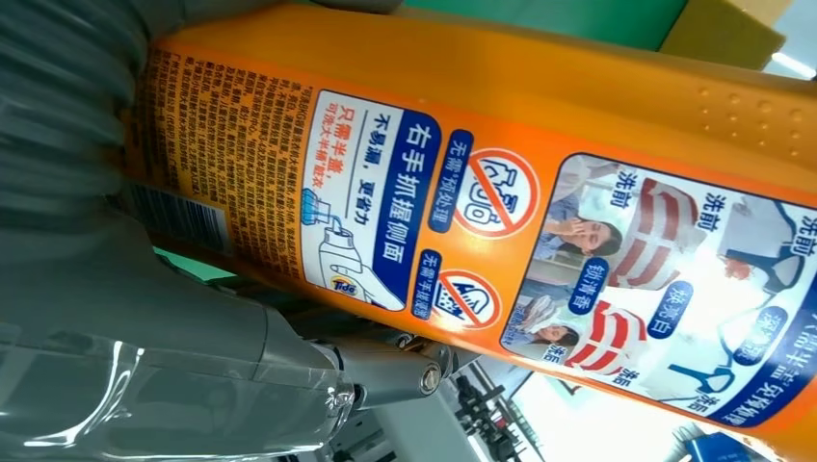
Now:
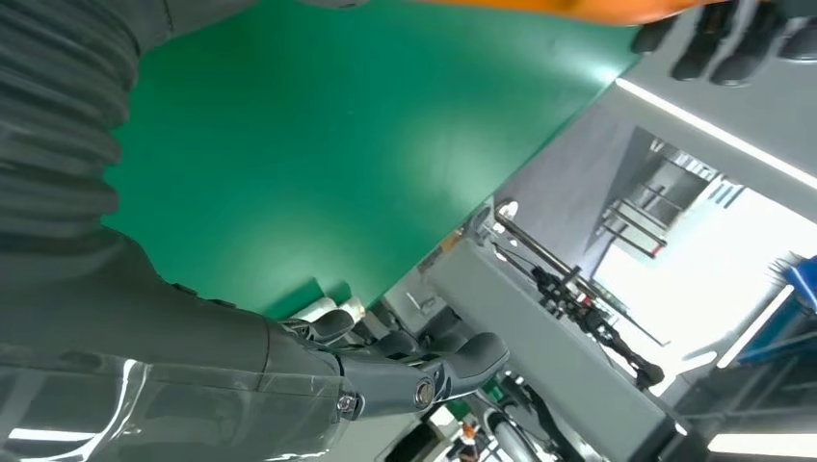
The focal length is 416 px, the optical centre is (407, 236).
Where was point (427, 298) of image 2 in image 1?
hidden
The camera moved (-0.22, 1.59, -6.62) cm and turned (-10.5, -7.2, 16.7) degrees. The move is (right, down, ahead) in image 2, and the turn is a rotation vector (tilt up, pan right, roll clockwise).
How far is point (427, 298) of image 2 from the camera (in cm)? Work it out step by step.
Match in image 1: hidden, so can't triangulate
Depth by eye: about 152.4 cm
